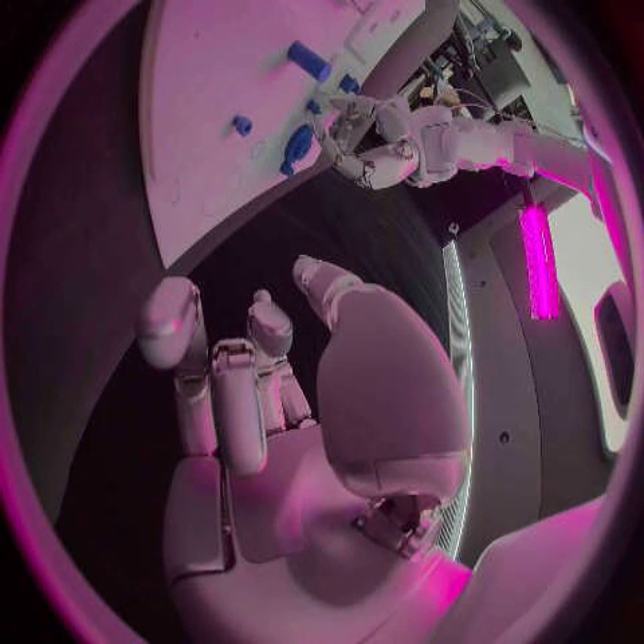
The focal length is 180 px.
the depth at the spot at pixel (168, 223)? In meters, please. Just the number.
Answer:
0.142
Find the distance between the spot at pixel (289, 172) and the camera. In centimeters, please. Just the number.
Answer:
28.2
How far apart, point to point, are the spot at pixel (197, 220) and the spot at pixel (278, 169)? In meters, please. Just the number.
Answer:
0.167
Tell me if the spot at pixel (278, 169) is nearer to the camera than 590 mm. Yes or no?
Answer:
Yes
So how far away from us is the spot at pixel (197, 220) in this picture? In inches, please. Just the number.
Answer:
7.3
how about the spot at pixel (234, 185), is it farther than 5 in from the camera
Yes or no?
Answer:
Yes
